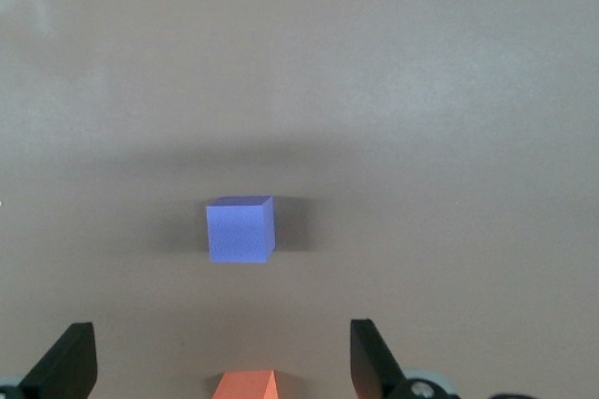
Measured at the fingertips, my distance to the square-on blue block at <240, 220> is 27.8 cm.
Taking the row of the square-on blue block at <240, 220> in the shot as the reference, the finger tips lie below it.
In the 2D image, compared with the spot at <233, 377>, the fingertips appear higher.
